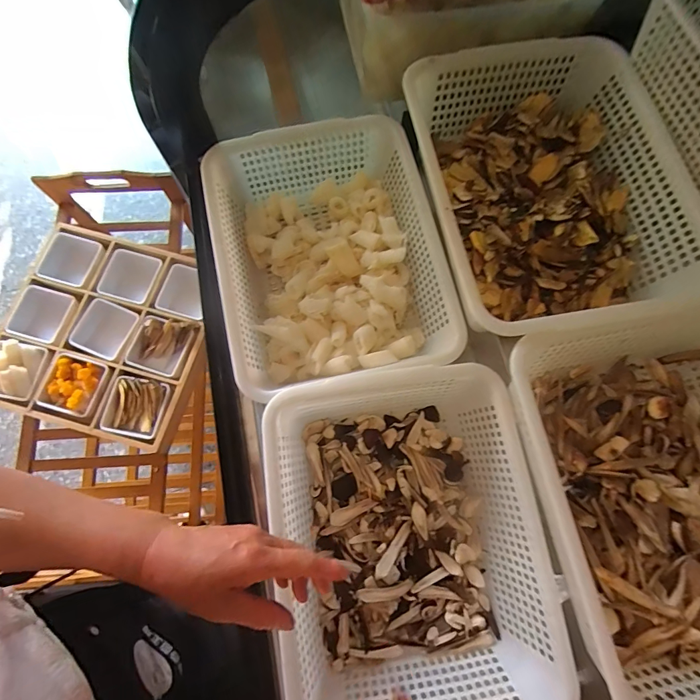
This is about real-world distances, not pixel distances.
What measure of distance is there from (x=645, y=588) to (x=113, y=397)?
0.752m

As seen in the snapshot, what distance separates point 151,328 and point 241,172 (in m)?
0.294

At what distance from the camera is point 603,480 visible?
17.35 inches

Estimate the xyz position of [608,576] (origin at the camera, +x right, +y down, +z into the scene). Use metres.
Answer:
(0.269, 0.236, 0.401)

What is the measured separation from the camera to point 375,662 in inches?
19.26

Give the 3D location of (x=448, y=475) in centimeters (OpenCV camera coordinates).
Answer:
(13.8, 17.5, 53.7)

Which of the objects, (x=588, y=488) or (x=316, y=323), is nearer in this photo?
(x=588, y=488)

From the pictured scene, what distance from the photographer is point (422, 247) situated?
55.2cm

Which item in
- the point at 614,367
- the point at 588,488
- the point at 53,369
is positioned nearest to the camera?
the point at 588,488

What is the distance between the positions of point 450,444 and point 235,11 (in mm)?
581

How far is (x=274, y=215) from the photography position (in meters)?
0.635

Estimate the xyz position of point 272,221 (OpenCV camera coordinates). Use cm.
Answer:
(-12.9, -21.2, 63.5)

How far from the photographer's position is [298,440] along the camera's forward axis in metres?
0.525

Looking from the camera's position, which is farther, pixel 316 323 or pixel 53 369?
pixel 53 369

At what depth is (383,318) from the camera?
56.9 cm

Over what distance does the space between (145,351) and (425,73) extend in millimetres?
596

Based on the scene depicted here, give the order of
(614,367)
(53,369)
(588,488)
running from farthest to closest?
1. (53,369)
2. (614,367)
3. (588,488)

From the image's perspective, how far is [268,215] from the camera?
633mm

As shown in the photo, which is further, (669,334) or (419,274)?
(419,274)

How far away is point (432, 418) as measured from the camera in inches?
22.17

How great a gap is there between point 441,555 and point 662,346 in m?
0.385

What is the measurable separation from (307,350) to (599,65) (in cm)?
54.7

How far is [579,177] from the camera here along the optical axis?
509 millimetres
